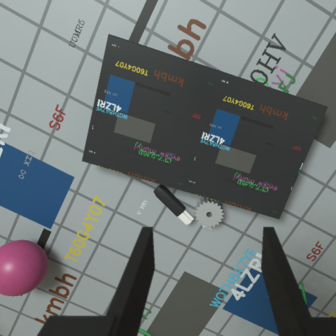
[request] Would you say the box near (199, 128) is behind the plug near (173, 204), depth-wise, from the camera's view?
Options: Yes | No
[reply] No
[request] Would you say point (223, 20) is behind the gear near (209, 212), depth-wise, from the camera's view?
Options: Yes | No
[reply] No
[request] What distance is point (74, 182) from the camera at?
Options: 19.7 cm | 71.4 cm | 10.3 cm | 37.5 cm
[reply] 37.5 cm
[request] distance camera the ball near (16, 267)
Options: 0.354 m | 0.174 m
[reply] 0.354 m
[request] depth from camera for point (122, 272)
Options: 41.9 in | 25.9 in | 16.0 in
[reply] 16.0 in
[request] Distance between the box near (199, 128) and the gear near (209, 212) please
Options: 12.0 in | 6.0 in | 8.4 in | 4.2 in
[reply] 4.2 in
